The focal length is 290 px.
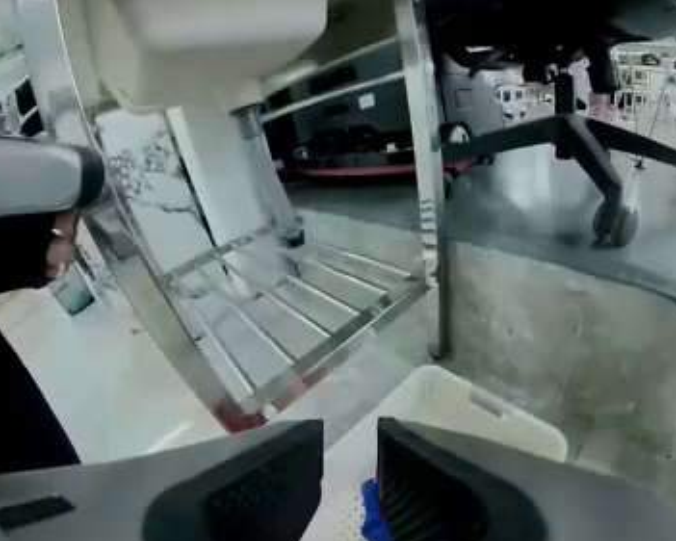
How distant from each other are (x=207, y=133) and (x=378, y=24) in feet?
2.16

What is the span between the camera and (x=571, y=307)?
34.8cm

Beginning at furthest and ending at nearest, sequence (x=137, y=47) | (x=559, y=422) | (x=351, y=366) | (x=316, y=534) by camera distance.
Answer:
(x=351, y=366) > (x=559, y=422) > (x=316, y=534) > (x=137, y=47)

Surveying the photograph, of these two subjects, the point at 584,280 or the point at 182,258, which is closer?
the point at 584,280

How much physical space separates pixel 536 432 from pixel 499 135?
565 mm

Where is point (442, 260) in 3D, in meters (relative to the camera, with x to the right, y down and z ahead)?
(0.183, -0.018, 0.494)

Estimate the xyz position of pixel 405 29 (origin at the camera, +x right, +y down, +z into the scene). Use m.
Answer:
(0.088, -0.331, 0.328)

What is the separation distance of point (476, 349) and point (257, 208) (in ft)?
2.69

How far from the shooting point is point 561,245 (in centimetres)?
36.2

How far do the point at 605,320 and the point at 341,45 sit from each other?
1.979ft

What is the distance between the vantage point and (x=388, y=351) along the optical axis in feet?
2.19

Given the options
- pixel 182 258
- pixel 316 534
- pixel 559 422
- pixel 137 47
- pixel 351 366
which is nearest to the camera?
pixel 137 47

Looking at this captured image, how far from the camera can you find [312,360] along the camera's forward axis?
1.217 feet

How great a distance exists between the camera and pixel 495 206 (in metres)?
0.52

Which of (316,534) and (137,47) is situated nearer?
(137,47)

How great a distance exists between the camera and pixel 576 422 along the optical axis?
0.39 m

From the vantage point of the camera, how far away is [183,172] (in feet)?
3.39

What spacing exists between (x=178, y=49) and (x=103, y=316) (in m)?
1.51

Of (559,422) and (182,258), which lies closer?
(559,422)

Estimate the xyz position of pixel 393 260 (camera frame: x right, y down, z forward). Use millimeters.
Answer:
(120, -21, 616)

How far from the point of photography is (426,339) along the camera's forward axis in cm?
61.9

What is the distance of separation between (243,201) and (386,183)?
19.10 inches

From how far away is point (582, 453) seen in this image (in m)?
0.35
